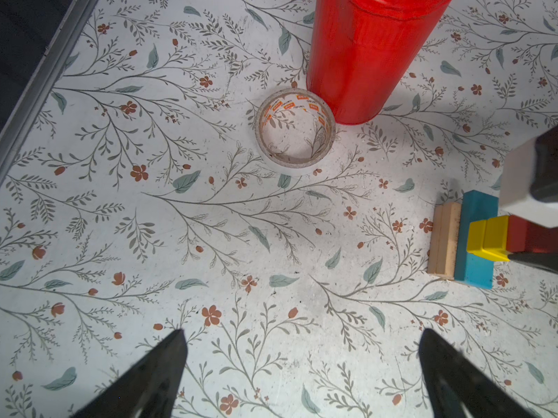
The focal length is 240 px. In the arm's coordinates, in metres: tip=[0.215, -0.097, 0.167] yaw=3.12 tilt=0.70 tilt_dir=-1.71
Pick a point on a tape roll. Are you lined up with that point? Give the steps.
Tape roll: pixel (296, 126)
Spot straight below the gripper: (284, 298)
Offset right in the picture ≈ 0.012 m
Offset up in the picture ≈ 0.185 m
Picture right, in the arm's axes = (cos(yaw), sin(yaw)) = (cos(3.12), sin(3.12)) = (-1.000, 0.022)
Picture up, in the arm's axes = (-sin(yaw), cos(yaw)) = (-0.022, -1.000)
Move = offset right × picture right + offset up × picture up = 0.012 × (-1.000, 0.022) + 0.185 × (-0.022, -1.000) = (-0.016, -0.185) m
Target = tip + move = (0.215, -0.097) + (-0.016, -0.185) = (0.199, -0.282) m
Length of the move = √((-0.016)² + (-0.185)²) = 0.186 m
Lined up (within 0.02 m)? 0.186 ≥ 0.02, so no
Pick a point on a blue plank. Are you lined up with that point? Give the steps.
Blue plank: pixel (473, 267)
Spot straight below the gripper: (284, 298)
Offset right in the picture ≈ 0.181 m
Offset up in the picture ≈ 0.028 m
Picture right, in the arm's axes = (cos(yaw), sin(yaw)) = (cos(3.12), sin(3.12)) = (-1.000, 0.022)
Picture up, in the arm's axes = (-sin(yaw), cos(yaw)) = (-0.022, -1.000)
Move = offset right × picture right + offset up × picture up = 0.181 × (-1.000, 0.022) + 0.028 × (-0.022, -1.000) = (-0.182, -0.024) m
Target = tip + move = (0.215, -0.097) + (-0.182, -0.024) = (0.033, -0.121) m
Length of the move = √((-0.182)² + (-0.024)²) = 0.184 m
Lined up (within 0.02 m)? 0.184 ≥ 0.02, so no
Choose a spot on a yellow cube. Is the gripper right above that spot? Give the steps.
Yellow cube: pixel (477, 227)
Spot straight below the gripper: (284, 298)
Offset right in the picture ≈ 0.183 m
Offset up in the picture ≈ 0.064 m
Picture right, in the arm's axes = (cos(yaw), sin(yaw)) = (cos(3.12), sin(3.12)) = (-1.000, 0.022)
Picture up, in the arm's axes = (-sin(yaw), cos(yaw)) = (-0.022, -1.000)
Move = offset right × picture right + offset up × picture up = 0.183 × (-1.000, 0.022) + 0.064 × (-0.022, -1.000) = (-0.184, -0.060) m
Target = tip + move = (0.215, -0.097) + (-0.184, -0.060) = (0.031, -0.157) m
Length of the move = √((-0.184)² + (-0.060)²) = 0.194 m
Lined up (within 0.02 m)? 0.194 ≥ 0.02, so no
